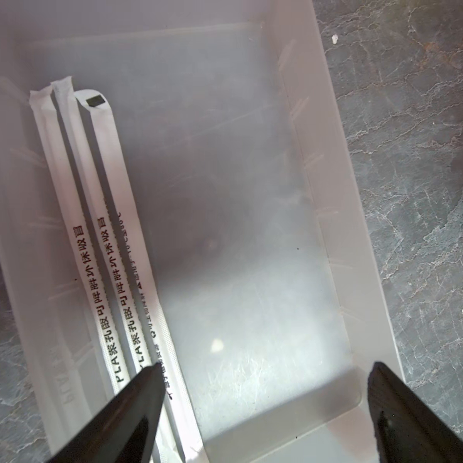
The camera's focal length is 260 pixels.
Q1. Relative to where the hand is now, is the translucent storage box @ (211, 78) left or right? Tell me briefly.
A1. The answer is left.

Q2. Give the up/down error between the gripper's forward axis and the translucent storage box, measured in the wrist camera view. [centimeters] Roughly is fine. Tell me briefly.
A2. About 9 centimetres up.

Q3. remaining TCP advance to the translucent storage box, in centimeters? Roughly is fine. Tell me briefly.
A3. It's 14 centimetres.

